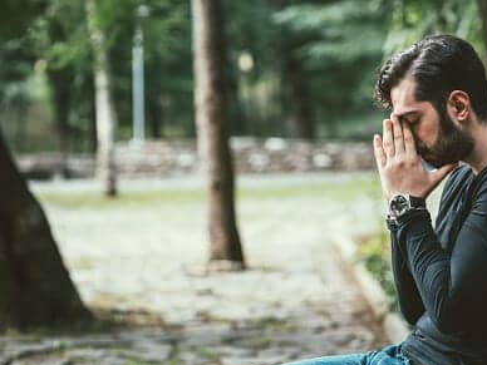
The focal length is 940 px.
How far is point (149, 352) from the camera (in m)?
6.777
